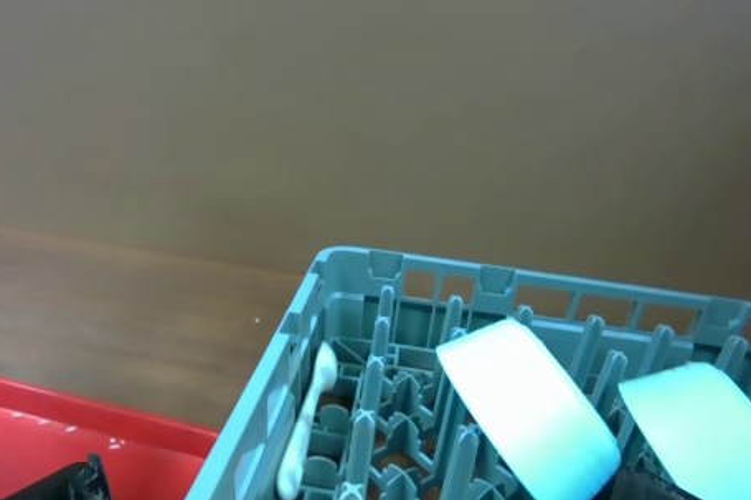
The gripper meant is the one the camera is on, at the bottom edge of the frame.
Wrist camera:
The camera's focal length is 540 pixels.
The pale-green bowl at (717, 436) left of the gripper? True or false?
False
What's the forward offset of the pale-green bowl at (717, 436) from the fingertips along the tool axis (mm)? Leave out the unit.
134
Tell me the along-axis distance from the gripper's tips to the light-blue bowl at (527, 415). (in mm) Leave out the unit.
140
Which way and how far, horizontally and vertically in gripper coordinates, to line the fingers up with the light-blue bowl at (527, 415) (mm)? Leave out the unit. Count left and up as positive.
[-82, -89]
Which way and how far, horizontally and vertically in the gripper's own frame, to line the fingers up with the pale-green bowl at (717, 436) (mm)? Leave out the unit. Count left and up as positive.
[-173, -97]
